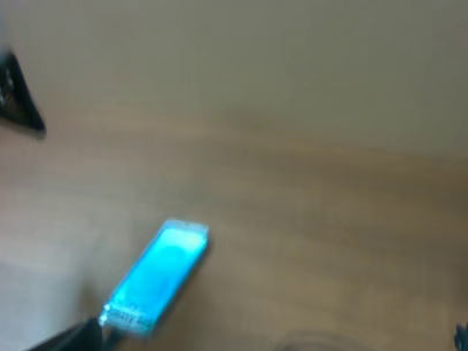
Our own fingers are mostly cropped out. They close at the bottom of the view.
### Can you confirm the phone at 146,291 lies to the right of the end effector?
no

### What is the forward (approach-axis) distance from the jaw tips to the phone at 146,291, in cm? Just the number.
26.8

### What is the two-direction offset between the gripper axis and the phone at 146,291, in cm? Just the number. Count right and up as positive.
[-15.5, -19.2]

